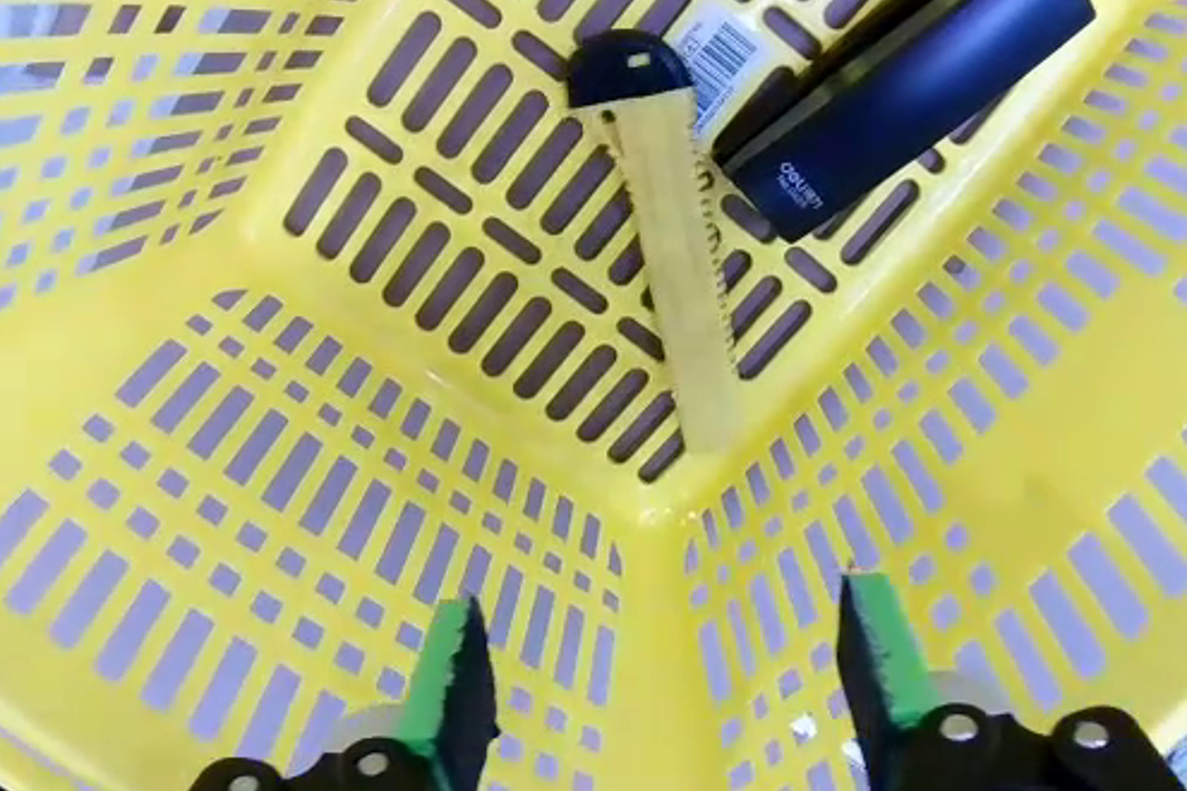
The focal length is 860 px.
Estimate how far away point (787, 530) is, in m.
0.265
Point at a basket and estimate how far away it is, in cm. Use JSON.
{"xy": [248, 348], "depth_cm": 24.8}
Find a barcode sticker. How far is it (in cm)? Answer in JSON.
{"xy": [722, 49], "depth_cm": 25.0}
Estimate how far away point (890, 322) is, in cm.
27.6
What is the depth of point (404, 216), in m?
0.275
